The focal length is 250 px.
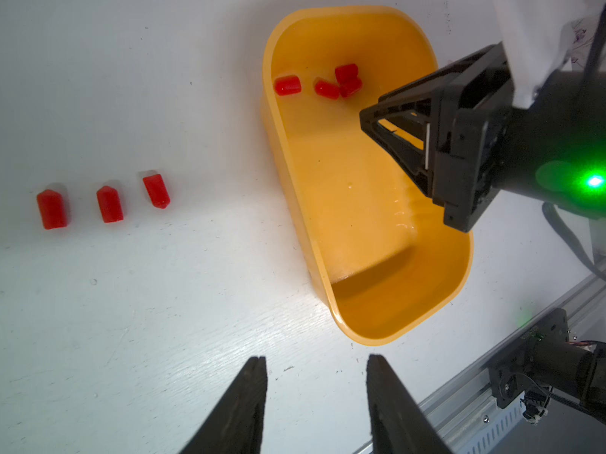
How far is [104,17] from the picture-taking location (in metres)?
0.190

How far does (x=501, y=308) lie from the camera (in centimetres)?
35.9

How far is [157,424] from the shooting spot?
0.208m

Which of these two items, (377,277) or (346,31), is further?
(377,277)

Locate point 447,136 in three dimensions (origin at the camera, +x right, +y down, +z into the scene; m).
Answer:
(0.070, -0.041, 0.118)

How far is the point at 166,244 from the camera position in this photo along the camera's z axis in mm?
207

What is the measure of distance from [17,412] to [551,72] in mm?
348

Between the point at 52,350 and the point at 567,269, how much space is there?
26.98 inches

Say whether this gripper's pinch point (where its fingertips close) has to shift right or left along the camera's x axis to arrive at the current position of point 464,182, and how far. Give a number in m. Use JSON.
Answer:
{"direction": "right", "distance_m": 0.072}

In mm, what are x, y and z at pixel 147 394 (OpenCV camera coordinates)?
(-119, 121, 205)

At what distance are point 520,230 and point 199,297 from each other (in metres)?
0.450

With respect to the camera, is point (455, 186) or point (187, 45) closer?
point (455, 186)

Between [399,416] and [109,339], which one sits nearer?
[399,416]

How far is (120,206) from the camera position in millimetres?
193

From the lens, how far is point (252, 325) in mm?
232

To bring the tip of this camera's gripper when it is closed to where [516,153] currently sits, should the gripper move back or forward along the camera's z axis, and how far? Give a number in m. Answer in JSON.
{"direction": "forward", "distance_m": 0.018}

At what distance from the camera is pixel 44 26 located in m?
0.179

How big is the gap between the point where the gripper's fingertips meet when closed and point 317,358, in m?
0.176

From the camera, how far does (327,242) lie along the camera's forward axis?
0.827 feet

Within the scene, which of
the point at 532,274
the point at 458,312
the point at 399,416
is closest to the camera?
the point at 399,416

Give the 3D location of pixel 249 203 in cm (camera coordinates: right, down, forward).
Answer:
(-4.6, -2.0, 22.8)

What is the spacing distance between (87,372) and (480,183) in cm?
27.6

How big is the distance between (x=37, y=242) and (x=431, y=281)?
1.048 ft

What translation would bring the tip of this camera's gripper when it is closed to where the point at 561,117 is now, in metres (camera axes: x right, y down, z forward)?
(0.101, -0.092, 0.003)

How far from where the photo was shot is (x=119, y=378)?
19.8 cm

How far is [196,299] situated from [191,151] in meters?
0.113

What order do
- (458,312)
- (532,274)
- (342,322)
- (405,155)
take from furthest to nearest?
(532,274)
(458,312)
(342,322)
(405,155)
